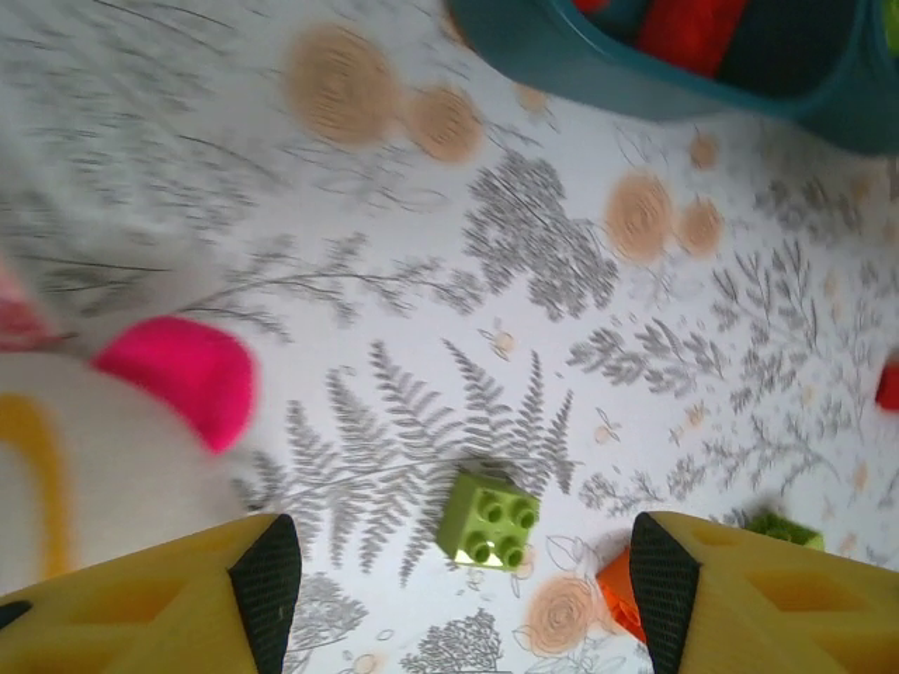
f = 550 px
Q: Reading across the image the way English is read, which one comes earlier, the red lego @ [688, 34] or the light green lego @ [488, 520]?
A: The light green lego
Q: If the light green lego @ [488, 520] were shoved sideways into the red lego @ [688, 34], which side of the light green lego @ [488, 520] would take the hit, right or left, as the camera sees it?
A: Right
